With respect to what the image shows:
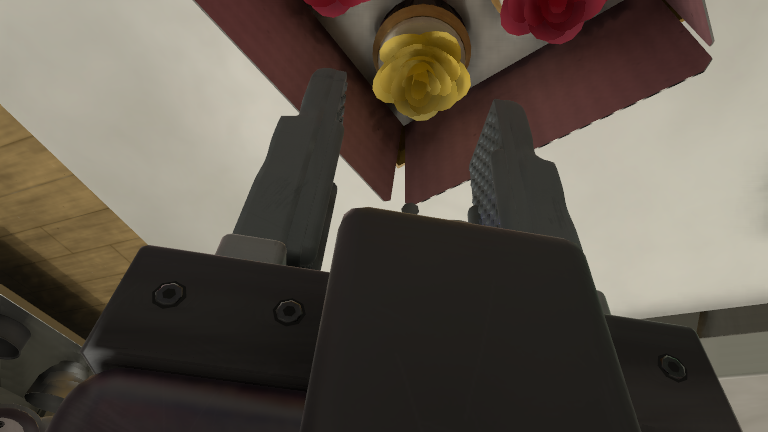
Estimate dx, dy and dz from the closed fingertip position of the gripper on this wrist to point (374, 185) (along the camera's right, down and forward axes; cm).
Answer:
(-1.4, 1.9, 4.5)

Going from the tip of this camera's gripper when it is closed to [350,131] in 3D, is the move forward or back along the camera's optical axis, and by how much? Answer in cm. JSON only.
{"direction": "forward", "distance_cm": 4.4}

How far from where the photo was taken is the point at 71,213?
5.056 feet

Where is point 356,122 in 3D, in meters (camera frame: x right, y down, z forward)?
(-0.012, -0.042, 0.206)

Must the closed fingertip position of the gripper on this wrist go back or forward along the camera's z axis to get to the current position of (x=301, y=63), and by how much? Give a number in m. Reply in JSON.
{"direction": "forward", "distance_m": 0.031}

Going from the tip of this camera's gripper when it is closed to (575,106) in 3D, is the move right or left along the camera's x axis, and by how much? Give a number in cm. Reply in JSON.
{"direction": "right", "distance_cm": 6.4}

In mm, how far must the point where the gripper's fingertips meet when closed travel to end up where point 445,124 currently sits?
73

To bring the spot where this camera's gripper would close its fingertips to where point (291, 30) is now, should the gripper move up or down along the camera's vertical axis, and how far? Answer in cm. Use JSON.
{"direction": "up", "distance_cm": 4.4}

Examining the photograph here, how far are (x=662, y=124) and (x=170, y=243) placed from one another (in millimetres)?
341

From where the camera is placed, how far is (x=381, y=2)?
0.653 feet

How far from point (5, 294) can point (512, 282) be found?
1965 mm

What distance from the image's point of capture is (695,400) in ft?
0.229

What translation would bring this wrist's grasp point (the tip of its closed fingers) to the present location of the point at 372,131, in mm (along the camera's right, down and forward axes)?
(-15, -8, 61)

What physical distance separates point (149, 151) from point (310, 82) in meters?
0.201

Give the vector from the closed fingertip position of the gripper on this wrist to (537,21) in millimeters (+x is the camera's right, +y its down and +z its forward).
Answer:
(45, -38, 11)

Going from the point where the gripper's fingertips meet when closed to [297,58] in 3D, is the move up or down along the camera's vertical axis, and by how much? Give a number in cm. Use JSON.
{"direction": "up", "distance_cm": 3.1}

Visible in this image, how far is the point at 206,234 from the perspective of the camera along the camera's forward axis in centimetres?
34.5

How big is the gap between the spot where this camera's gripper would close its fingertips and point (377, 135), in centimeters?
6.5

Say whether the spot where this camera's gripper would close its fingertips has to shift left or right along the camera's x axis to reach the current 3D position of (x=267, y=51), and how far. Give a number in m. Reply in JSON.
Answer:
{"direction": "left", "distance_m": 0.052}

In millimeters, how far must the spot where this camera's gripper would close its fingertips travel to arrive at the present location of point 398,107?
43
